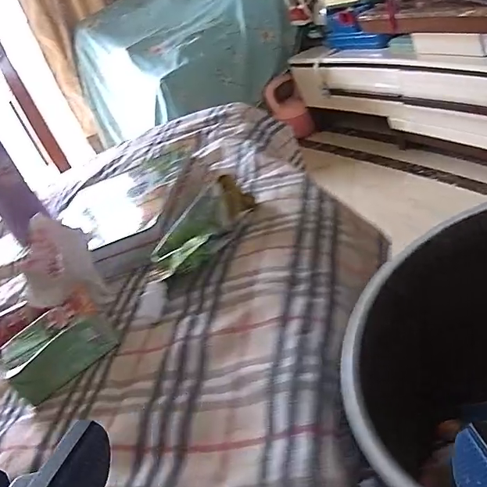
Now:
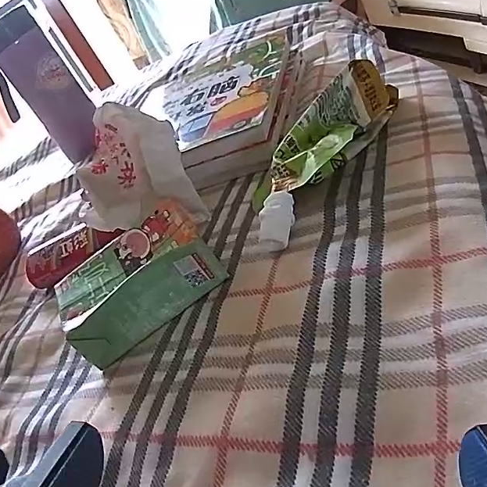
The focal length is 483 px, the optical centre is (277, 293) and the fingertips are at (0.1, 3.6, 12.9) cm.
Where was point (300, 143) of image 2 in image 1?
[174, 243]
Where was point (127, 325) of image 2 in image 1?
[50, 375]
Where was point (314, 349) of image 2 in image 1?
[162, 387]
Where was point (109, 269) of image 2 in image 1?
[39, 335]
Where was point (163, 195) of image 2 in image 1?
[80, 281]
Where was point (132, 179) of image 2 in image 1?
[57, 270]
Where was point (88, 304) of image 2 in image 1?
[24, 359]
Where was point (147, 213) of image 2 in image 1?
[66, 295]
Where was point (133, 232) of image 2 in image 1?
[56, 309]
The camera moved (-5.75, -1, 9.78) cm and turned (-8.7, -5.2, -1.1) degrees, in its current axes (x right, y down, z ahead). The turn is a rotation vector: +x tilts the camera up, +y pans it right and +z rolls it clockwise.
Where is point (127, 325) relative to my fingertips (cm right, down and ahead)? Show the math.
In image 1: (50, 375)
Lens distortion: too large to triangulate
Depth by eye ≈ 23.4 cm
Right of the camera ≈ -7.6 cm
Down from the camera ≈ 1.6 cm
Offset = (right, down, depth) − fingertips = (-7.6, 1.6, 23.4) − (0.1, 3.6, 12.9) = (-7.7, -2.0, 10.5) cm
Between the fingers? no
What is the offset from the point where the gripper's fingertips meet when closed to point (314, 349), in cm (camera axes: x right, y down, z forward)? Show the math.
In image 1: (162, 387)
Lens distortion: small
Corrected for the turn = (162, 387) rotated by (8.7, 5.2, 1.1) degrees = (208, 310)
Disparity in x = 208 − 314 = -106 px
Pixels from centre = 208 − 277 = -69 px
Depth = (focal length × move right − pixels from centre × move ahead) ÷ disparity = (483 × (-5.75) − (-69) × 9.78) ÷ (-106) = (-2777.25 − (-674.82)) ÷ (-106) = -2102.43 ÷ (-106) = 19.8 cm
Right of the camera = (x − centre x) × depth ÷ focal length = (314 − 277) × 19.8 ÷ 483 = 1.5 cm
Down from the camera = (y − centre y) × depth ÷ focal length = (349 − 293) × 19.8 ÷ 483 = 2.3 cm
Offset = (right, down, depth) − fingertips = (1.5, 2.3, 19.8) − (0.1, 3.6, 12.9) = (1.4, -1.3, 6.9) cm
Between the fingers? no
